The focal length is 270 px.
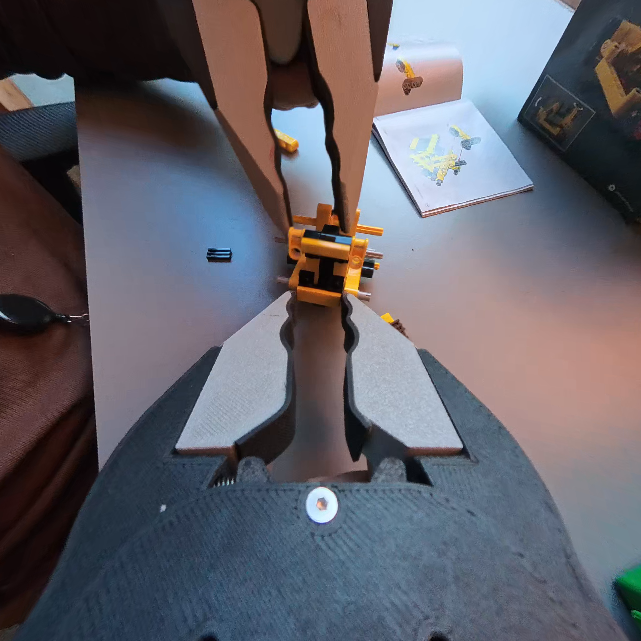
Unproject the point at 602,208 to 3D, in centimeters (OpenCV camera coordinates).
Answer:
(22.5, -8.9, 21.4)

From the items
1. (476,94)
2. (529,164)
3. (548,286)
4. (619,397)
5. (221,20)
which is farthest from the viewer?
(476,94)

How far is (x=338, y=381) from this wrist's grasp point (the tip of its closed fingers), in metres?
0.052

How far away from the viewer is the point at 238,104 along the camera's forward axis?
116 mm

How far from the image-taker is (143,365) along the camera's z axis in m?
0.162

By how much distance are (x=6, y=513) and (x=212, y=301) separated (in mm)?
196

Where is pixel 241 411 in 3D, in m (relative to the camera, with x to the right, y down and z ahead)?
(-0.021, 0.024, 0.072)

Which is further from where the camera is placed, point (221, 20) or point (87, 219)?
point (87, 219)

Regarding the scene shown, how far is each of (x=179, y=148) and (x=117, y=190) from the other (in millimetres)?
64

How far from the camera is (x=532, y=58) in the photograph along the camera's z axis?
29.4cm

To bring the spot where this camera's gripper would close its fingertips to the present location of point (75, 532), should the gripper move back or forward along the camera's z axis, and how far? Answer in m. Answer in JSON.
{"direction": "back", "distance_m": 0.104}

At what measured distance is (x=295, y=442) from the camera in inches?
5.80

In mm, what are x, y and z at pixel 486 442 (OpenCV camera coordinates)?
(40, 30, 65)

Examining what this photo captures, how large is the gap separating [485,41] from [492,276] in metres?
0.317

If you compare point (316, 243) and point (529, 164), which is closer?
point (316, 243)

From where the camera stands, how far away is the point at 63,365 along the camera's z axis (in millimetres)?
202

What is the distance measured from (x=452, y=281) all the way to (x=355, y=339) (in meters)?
0.122

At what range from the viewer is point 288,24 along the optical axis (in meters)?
0.131

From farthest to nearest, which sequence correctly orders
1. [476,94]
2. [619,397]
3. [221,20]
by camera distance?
1. [476,94]
2. [619,397]
3. [221,20]

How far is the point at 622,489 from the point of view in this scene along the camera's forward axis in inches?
5.52

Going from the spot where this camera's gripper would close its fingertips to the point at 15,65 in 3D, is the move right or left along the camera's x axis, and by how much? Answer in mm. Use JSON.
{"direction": "left", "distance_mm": 277}

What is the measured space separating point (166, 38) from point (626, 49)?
12.87 inches

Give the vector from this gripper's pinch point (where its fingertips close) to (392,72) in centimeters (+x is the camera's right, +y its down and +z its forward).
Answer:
(6.4, -20.7, 8.7)

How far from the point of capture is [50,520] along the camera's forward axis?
20.7 cm

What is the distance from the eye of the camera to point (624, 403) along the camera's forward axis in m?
0.157

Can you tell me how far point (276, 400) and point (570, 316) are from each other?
207mm

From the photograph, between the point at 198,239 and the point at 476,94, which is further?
the point at 476,94
